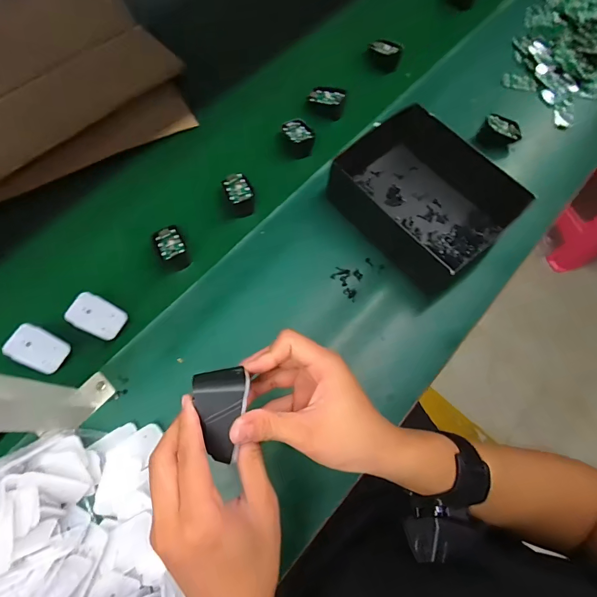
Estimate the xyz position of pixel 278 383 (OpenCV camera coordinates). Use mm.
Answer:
(-18, 77, 321)

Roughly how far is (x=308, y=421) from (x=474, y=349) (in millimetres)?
1087

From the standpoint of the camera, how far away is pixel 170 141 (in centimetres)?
69.8

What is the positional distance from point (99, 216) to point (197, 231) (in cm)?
18.4

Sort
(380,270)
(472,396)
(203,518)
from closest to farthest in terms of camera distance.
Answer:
(203,518) < (380,270) < (472,396)

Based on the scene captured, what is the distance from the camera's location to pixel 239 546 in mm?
230

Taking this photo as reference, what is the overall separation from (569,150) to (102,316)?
903 millimetres

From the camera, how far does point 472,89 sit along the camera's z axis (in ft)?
2.28

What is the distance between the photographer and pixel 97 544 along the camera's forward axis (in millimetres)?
396

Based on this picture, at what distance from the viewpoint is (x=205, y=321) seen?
532 mm

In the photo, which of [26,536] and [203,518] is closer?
[203,518]

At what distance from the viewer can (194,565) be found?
221mm

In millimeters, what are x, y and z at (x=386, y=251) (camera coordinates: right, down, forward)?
(134, -72, 543)

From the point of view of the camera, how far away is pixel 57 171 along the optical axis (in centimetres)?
61.8

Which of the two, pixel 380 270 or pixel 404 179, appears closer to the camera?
pixel 380 270

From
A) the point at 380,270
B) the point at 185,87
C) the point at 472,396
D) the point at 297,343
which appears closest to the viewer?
the point at 297,343

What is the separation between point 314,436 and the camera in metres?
0.27

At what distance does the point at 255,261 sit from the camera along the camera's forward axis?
21.96 inches

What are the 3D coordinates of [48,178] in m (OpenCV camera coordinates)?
(-0.434, -0.209, 0.616)

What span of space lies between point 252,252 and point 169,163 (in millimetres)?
312

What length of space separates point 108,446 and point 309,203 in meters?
0.43

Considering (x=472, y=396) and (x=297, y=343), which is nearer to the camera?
(x=297, y=343)

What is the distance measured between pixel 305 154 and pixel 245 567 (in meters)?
0.60
